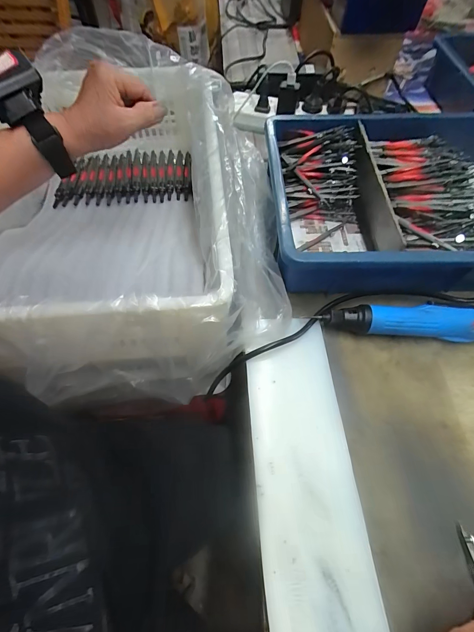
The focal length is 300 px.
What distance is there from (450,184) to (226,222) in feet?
0.98

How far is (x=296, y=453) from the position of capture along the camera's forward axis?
28.7 centimetres

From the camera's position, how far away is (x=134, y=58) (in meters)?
0.53

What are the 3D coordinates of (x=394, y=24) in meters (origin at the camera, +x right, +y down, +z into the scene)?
(0.262, -0.478, 0.586)

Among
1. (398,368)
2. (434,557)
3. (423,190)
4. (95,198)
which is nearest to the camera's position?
(434,557)

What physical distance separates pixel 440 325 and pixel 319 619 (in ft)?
1.03

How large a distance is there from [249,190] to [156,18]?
2.396ft

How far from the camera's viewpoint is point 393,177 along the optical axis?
0.44 m

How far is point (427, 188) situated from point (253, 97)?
1.192 ft

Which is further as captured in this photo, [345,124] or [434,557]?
[345,124]

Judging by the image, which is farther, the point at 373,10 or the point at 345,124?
the point at 373,10

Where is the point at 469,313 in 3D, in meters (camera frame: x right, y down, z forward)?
(0.258, 0.003, 0.352)

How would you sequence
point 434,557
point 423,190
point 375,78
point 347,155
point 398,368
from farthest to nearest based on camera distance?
point 375,78, point 347,155, point 423,190, point 398,368, point 434,557

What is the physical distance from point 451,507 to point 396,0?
2.409ft

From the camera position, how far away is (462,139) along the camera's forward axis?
0.53 m

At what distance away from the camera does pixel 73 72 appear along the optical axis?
1.701 ft

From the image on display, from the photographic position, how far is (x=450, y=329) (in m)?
0.35

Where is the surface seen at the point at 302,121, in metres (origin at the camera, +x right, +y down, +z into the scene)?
(0.096, -0.281, 0.497)

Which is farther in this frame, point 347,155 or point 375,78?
point 375,78

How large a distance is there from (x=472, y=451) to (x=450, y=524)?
82mm

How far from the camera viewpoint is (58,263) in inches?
16.26

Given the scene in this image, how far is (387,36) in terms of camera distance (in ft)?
1.98

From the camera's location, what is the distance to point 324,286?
397 millimetres
